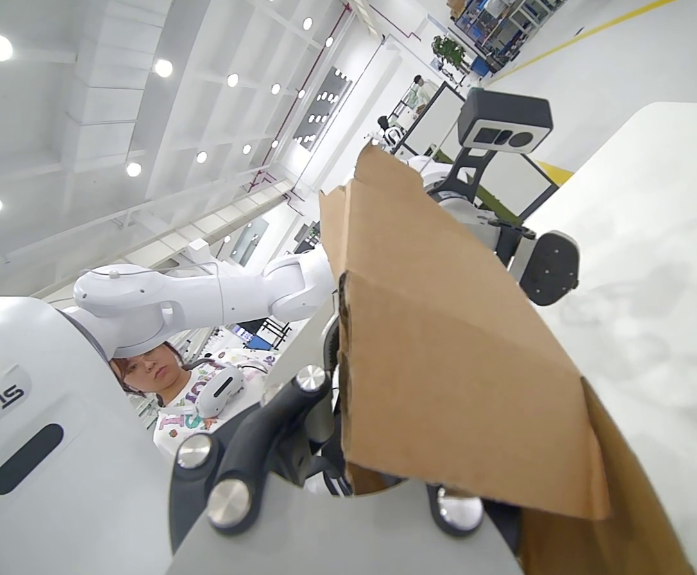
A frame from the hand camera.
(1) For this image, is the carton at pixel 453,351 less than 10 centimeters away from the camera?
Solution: Yes
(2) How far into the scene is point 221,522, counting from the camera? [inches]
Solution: I'd say 2.1 inches.
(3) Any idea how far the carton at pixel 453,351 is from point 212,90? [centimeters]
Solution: Best guess: 589.8 centimeters.
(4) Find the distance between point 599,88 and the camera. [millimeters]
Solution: About 1388 millimeters from the camera.
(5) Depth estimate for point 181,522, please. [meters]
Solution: 0.059 meters or so.
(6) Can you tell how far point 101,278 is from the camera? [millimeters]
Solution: About 443 millimeters from the camera.
